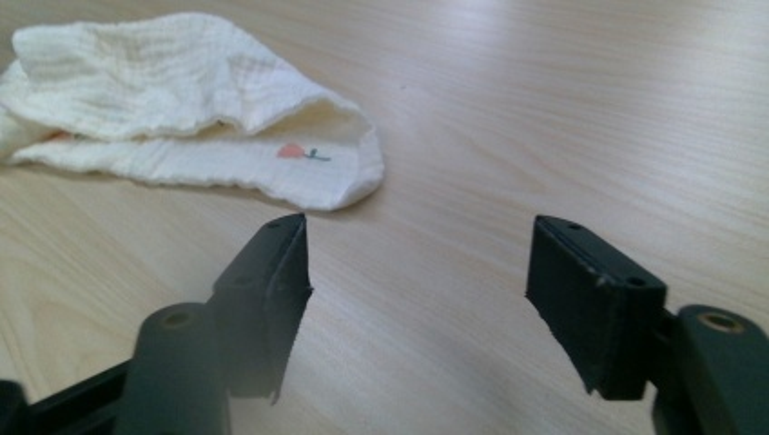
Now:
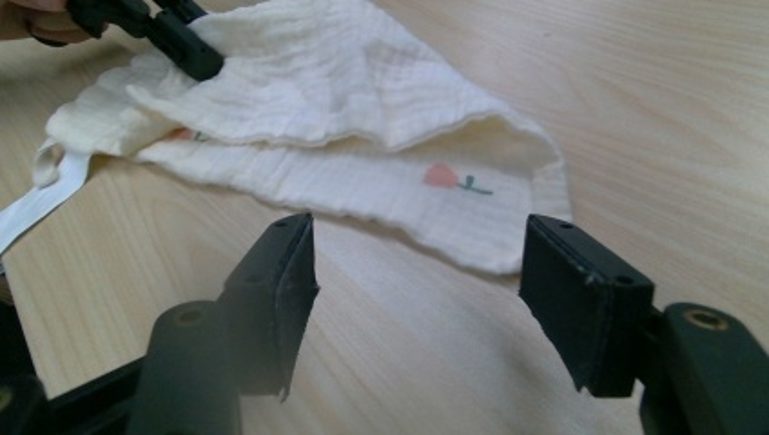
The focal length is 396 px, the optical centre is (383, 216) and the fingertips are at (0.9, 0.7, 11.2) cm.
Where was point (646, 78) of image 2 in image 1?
[479, 124]
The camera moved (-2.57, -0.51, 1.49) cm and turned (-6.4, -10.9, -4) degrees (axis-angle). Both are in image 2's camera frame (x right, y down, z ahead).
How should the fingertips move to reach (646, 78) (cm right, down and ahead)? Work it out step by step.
Match in image 1: (479, 124)
Lens distortion: small
Without the rotation = (479, 124) rotated by (6.4, 10.9, 4) degrees = (577, 78)
Shift in x = 577 - 646 = -69 px
Pixels from centre = 577 - 383 = 194 px
Depth = (focal length · move right - pixels from centre · move ahead) / shift = (396 · (-2.57) - 194 · 1.49) / (-69) = (-1017.72 - 289.06) / (-69) = -1306.78 / (-69) = 18.9 cm
Right of the camera ≈ 12.7 cm
Down from the camera ≈ -6.7 cm
Offset = (right, down, depth) - fingertips = (12.7, -6.7, 18.9) - (0.9, 0.7, 11.2) = (11.8, -7.4, 7.7) cm
If I closed now, would that point be between the fingertips? no
